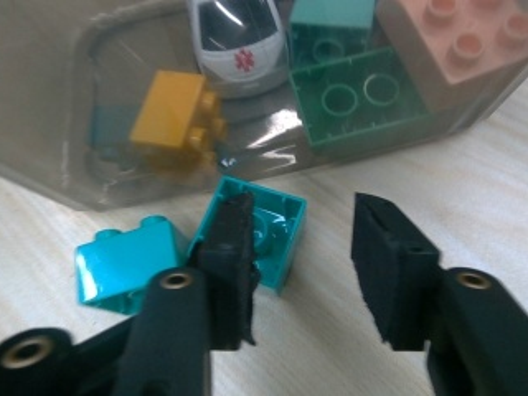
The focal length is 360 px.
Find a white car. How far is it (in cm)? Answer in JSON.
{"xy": [238, 37], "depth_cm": 14.8}
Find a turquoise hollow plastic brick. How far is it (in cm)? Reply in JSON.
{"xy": [124, 258], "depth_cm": 11.2}
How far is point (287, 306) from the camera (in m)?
0.13
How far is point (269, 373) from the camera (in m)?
0.12
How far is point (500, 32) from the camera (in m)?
0.10
